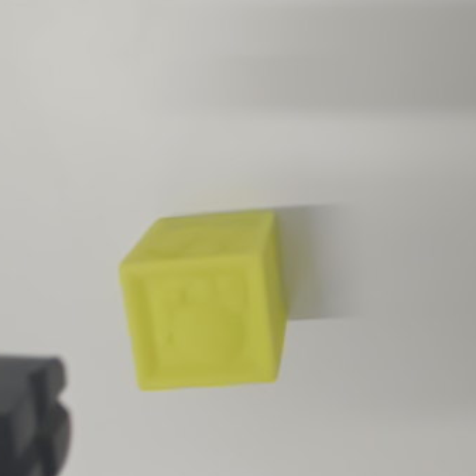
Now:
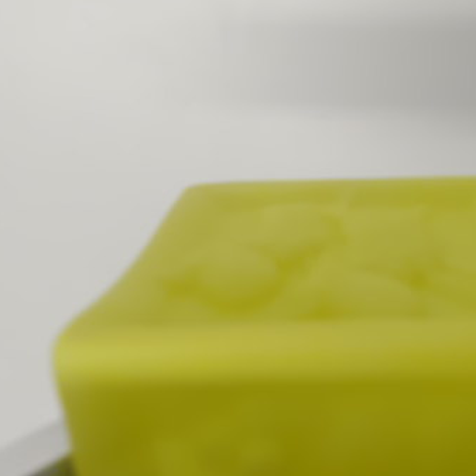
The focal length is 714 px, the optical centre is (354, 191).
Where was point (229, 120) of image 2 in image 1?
[78, 301]
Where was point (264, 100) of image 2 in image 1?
[116, 278]
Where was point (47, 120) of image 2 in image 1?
out of view
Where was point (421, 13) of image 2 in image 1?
[284, 180]
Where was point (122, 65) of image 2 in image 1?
out of view
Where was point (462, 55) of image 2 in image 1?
[334, 222]
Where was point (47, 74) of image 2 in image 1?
out of view
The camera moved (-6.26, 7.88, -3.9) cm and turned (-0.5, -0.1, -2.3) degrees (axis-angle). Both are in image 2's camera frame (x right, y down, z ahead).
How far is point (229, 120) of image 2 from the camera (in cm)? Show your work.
Match in image 1: (78, 301)
Lens distortion: small
With the camera's turn undone = (78, 301) rotated by (0.5, 0.1, 2.3) degrees = (76, 283)
Shift in y = 283 − 120 = 163 px
Pixels from centre = 283 − 191 = 92 px
Depth = (focal length × move down − pixels from centre × move ahead) ÷ shift = (714 × 7.88 − 92 × (-3.9)) ÷ 163 = (5626.32 − (-358.8)) ÷ 163 = 5985.12 ÷ 163 = 36.7 cm
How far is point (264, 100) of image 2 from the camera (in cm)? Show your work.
Match in image 1: (116, 278)
Lens distortion: small
With the camera's turn undone = (116, 278) rotated by (0.5, 0.1, 2.3) degrees = (114, 262)
Shift in y = 262 − 100 = 162 px
Pixels from centre = 262 − 191 = 71 px
Depth = (focal length × move down − pixels from centre × move ahead) ÷ shift = (714 × 7.88 − 71 × (-3.9)) ÷ 162 = (5626.32 − (-276.9)) ÷ 162 = 5903.22 ÷ 162 = 36.4 cm
